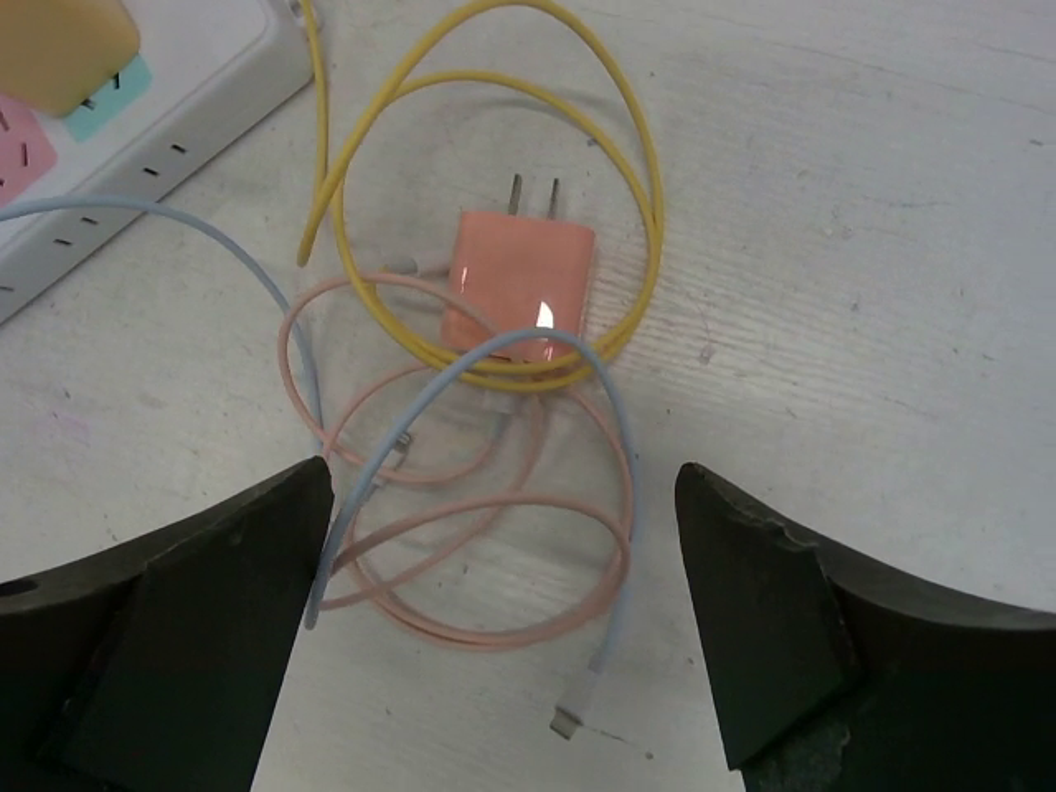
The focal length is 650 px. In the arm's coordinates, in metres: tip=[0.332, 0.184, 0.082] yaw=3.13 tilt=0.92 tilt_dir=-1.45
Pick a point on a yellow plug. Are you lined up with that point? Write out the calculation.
Yellow plug: pixel (63, 48)
Going straight down, the gripper lands at: (544, 460)
Gap right in the picture ≈ -0.133 m
Gap up in the picture ≈ 0.119 m
Picture right, in the arm's axes = (cos(yaw), sin(yaw)) = (cos(3.13), sin(3.13)) = (-1.000, 0.012)
Picture up, in the arm's axes = (-sin(yaw), cos(yaw)) = (-0.012, -1.000)
Move = gap right × picture right + gap up × picture up = -0.133 × (-1.000, 0.012) + 0.119 × (-0.012, -1.000) = (0.132, -0.121) m
Goal = tip + move = (0.332, 0.184) + (0.132, -0.121) = (0.464, 0.063) m
Length of the move = √(0.132² + (-0.121)²) = 0.179 m
Lined up (within 0.02 m)? 0.179 ≥ 0.02, so no
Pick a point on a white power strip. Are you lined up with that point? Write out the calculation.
White power strip: pixel (218, 65)
Going straight down, the gripper lands at: (544, 460)
Gap right in the picture ≈ -0.098 m
Gap up in the picture ≈ 0.122 m
Picture right, in the arm's axes = (cos(yaw), sin(yaw)) = (cos(3.13), sin(3.13)) = (-1.000, 0.012)
Picture up, in the arm's axes = (-sin(yaw), cos(yaw)) = (-0.012, -1.000)
Move = gap right × picture right + gap up × picture up = -0.098 × (-1.000, 0.012) + 0.122 × (-0.012, -1.000) = (0.097, -0.123) m
Goal = tip + move = (0.332, 0.184) + (0.097, -0.123) = (0.429, 0.061) m
Length of the move = √(0.097² + (-0.123)²) = 0.157 m
Lined up (within 0.02 m)? 0.157 ≥ 0.02, so no
